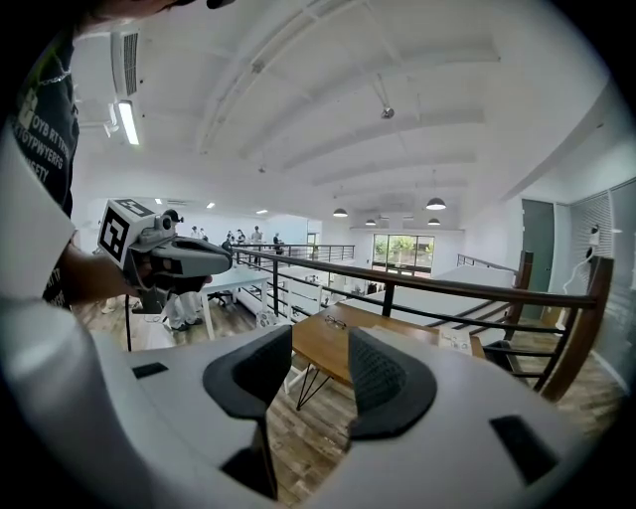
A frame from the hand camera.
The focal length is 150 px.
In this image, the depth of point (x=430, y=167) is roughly 3.5 m.
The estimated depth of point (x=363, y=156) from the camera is 3.8 m.
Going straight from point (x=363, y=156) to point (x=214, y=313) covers 5.2 m.
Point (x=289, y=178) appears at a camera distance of 5.5 m.
